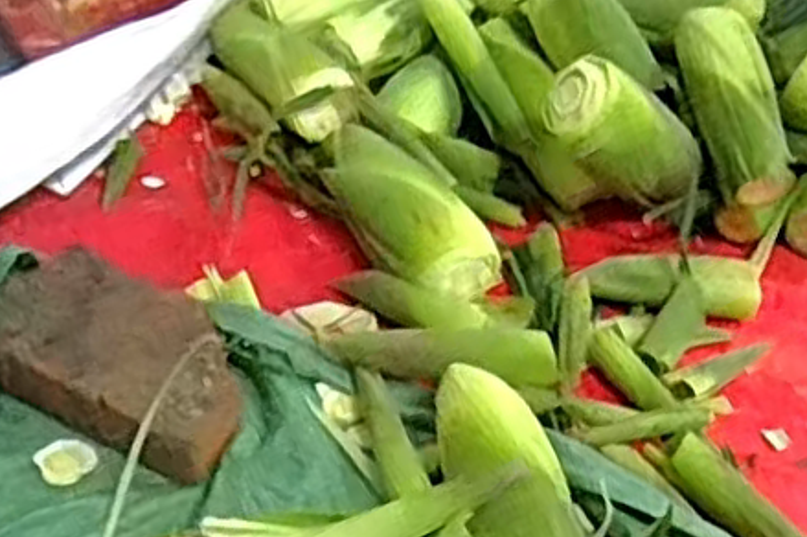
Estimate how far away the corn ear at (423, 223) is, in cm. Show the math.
Edges: (333, 138), (479, 299)
Physical size ≈ 16.9 cm
Size in pixels = √((479 - 333)² + (299 - 138)²) = 217 px
Focal length ≈ 1110 px
Depth = focal length · physical size / size in pixels = 1110 · 16.9 / 217 = 86.4 cm
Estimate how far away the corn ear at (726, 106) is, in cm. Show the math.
Edges: (706, 6), (764, 205)
Physical size ≈ 17.3 cm
Size in pixels = √((764 - 706)² + (205 - 6)²) = 207 px
Depth = focal length · physical size / size in pixels = 1110 · 17.3 / 207 = 92.8 cm
